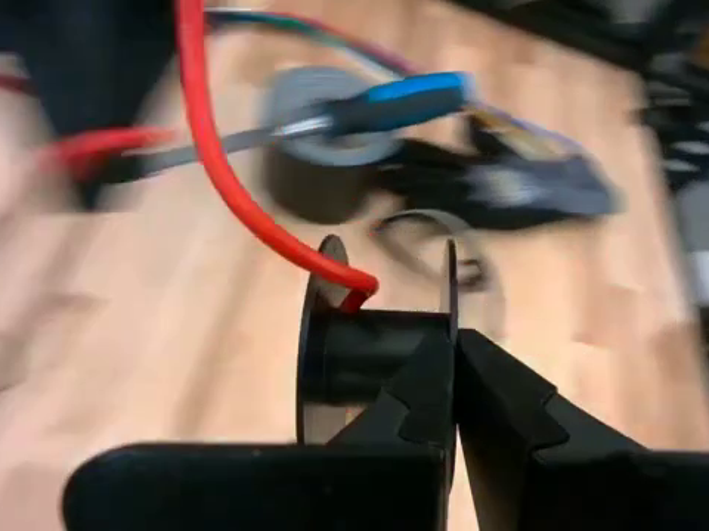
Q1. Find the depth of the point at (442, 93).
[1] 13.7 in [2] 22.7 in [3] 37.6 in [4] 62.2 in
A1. 1

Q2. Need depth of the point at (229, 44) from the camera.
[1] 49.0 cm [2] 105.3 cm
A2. 1

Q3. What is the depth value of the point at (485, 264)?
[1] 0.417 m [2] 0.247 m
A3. 1

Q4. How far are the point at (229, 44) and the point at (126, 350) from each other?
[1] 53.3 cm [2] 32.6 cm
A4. 2

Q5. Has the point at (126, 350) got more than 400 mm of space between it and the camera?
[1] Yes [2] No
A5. 2

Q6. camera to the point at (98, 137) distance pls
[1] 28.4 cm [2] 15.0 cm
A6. 2

